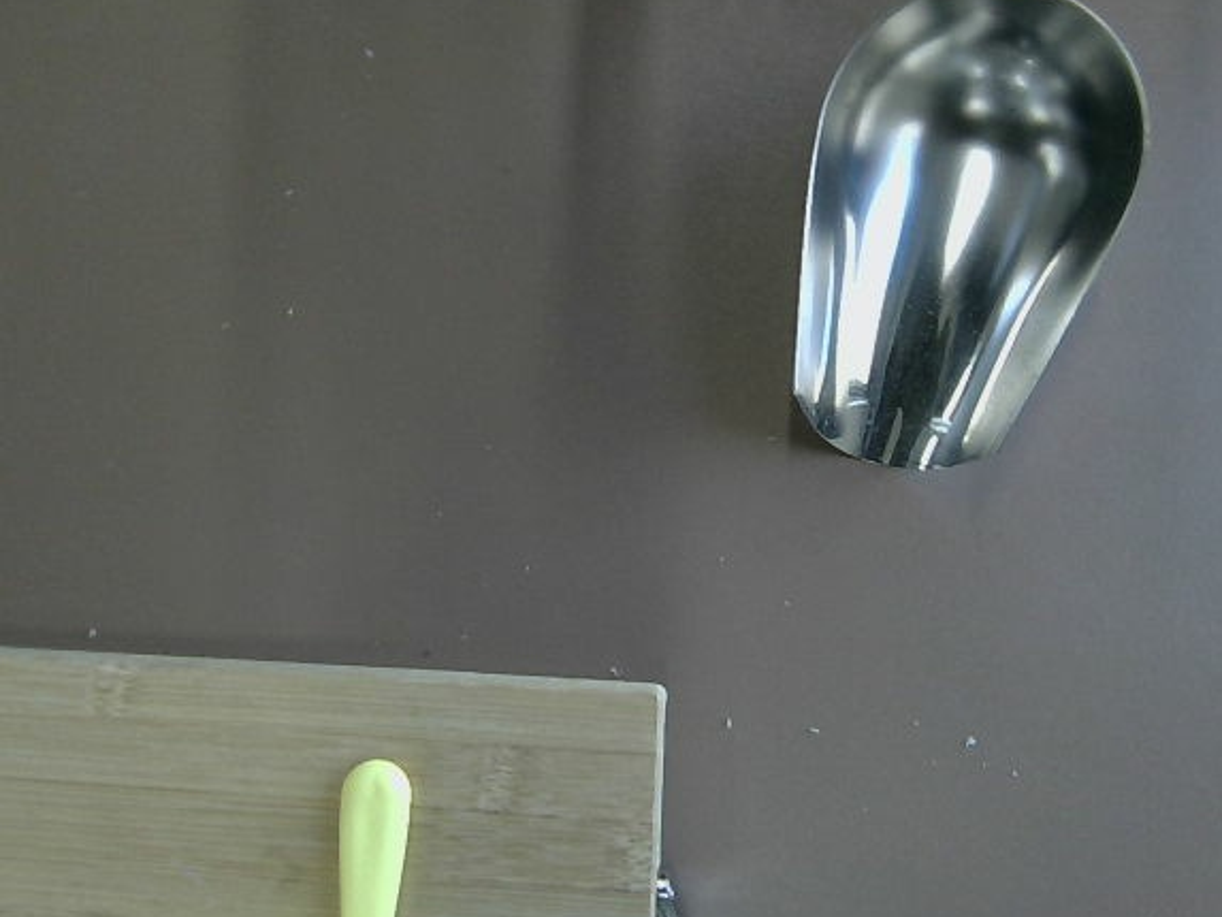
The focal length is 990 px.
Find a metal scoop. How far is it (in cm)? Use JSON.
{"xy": [984, 120], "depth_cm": 31.8}
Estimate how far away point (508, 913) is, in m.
0.32
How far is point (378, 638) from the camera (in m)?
0.35
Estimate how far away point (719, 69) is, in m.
0.34
